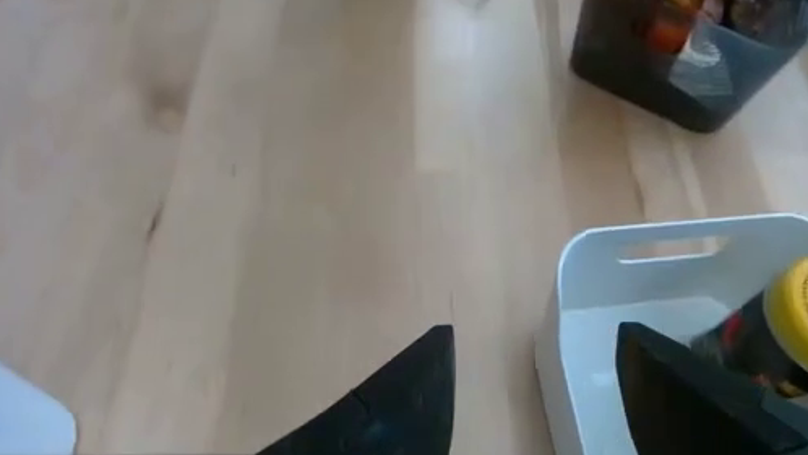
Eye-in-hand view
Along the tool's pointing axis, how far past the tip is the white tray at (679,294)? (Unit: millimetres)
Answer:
180
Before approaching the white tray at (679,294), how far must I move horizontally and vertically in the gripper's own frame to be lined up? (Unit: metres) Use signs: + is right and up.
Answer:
(+0.101, -0.067)
